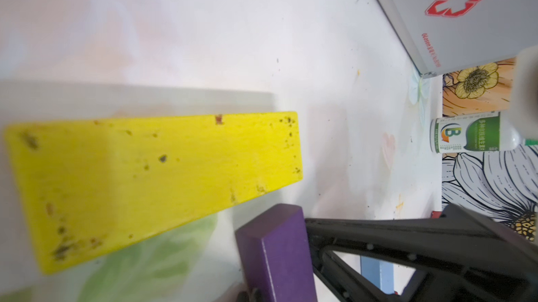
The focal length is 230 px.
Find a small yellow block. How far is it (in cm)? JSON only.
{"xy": [117, 180], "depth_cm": 5.4}
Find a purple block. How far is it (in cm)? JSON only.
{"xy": [271, 239], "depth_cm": 9.1}
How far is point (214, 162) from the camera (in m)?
0.07
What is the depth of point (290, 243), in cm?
9.9
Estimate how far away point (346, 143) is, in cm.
16.2
